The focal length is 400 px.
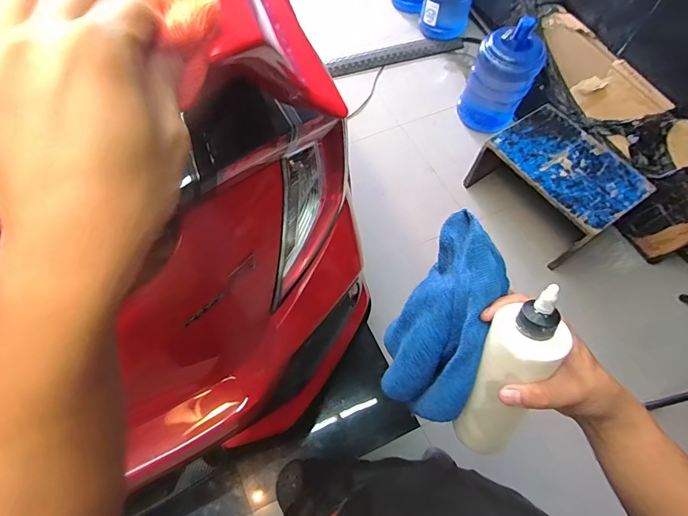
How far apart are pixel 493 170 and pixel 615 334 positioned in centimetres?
75.9

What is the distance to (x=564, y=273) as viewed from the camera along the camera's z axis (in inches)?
64.22

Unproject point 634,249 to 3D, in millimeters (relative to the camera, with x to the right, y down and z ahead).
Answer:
(1117, -34, 1646)

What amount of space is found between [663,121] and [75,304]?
1853 millimetres

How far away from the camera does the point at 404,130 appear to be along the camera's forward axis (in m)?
1.83

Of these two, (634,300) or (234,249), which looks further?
(634,300)

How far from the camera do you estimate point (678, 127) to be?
145.5cm

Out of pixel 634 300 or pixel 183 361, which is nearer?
pixel 183 361

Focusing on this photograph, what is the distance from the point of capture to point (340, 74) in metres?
2.09

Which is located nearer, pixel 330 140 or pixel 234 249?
pixel 330 140

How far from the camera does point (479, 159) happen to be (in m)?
1.67

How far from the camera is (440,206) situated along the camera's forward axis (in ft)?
6.11

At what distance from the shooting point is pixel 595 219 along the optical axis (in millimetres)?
1409

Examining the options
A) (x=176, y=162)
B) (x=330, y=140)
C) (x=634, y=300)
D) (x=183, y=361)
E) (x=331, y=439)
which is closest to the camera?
(x=176, y=162)

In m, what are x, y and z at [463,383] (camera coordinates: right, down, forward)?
(0.112, 0.119, 0.391)

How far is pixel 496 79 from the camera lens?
1.77m

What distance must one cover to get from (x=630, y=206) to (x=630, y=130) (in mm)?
318

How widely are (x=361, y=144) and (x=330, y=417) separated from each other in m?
1.21

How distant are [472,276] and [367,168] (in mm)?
1626

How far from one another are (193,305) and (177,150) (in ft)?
2.29

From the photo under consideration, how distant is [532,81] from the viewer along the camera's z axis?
1800 millimetres

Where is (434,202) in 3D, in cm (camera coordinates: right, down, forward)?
(40.7, -25.3, 187.7)

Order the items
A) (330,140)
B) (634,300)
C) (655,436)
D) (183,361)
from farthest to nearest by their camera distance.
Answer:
(634,300)
(183,361)
(330,140)
(655,436)
